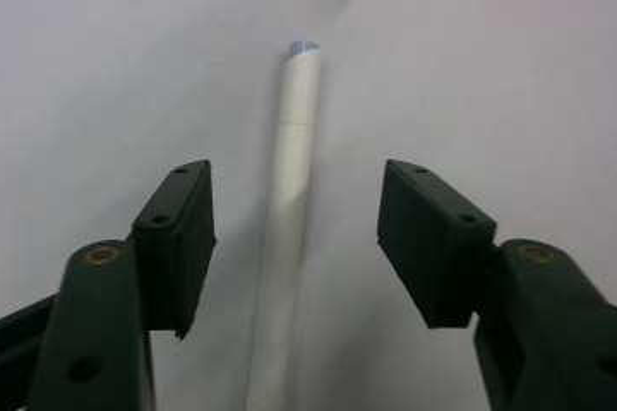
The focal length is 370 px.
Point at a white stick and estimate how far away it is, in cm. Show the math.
Location: (299, 98)
Edges: (267, 224), (303, 228)
Size in the image = sqrt((303 - 267)^2 + (228 - 224)^2) = 36 px
Actual size ≈ 1.2 cm
Depth = focal length * actual size / size in the image = 370 * 1.2 / 36 = 12.3 cm
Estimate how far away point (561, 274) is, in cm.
6.6
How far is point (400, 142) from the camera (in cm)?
13.5
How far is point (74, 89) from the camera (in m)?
0.136
